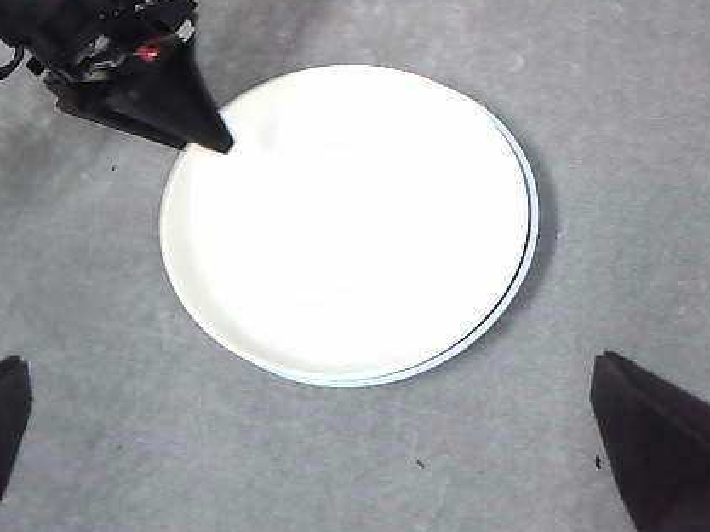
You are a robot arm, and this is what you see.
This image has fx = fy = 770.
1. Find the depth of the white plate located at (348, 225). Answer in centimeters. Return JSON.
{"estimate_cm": 45.4}
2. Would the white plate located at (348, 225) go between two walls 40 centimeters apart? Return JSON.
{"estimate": true}
